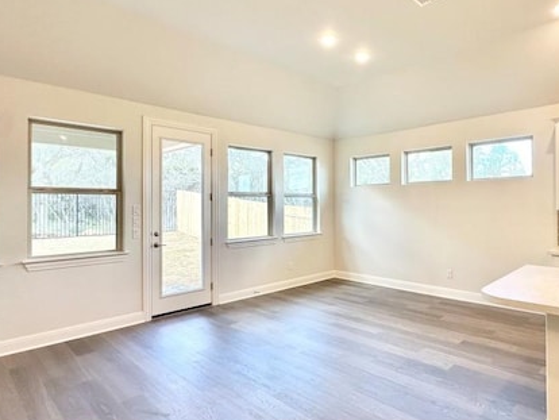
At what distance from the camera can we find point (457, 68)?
397cm

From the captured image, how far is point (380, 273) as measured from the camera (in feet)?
19.1

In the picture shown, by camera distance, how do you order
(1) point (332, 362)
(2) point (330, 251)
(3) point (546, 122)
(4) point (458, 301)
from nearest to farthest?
1. (1) point (332, 362)
2. (3) point (546, 122)
3. (4) point (458, 301)
4. (2) point (330, 251)

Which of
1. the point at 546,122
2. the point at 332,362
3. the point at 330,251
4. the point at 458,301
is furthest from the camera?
the point at 330,251

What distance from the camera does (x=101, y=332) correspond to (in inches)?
168

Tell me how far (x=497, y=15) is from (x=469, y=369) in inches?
131

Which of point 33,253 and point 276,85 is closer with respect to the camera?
point 33,253

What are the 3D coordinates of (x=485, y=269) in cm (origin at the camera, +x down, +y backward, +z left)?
(85, -442, -296)

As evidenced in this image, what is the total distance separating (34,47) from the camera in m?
3.59

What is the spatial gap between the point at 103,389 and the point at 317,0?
3725 millimetres

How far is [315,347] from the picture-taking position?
135 inches

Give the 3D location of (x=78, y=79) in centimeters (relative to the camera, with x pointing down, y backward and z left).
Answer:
(-139, -400, 203)

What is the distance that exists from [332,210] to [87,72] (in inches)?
170

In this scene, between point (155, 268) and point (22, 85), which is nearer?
point (22, 85)

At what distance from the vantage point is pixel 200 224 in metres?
5.02

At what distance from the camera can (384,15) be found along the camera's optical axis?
10.5 feet

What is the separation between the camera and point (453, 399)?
2324 mm

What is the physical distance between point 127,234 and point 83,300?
0.83 metres

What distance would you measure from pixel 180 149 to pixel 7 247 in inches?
79.7

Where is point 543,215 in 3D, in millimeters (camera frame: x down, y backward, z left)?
(72, -3867, -3429)

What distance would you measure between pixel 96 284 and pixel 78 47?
251 centimetres

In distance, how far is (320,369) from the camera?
299 cm

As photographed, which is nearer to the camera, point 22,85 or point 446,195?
point 22,85
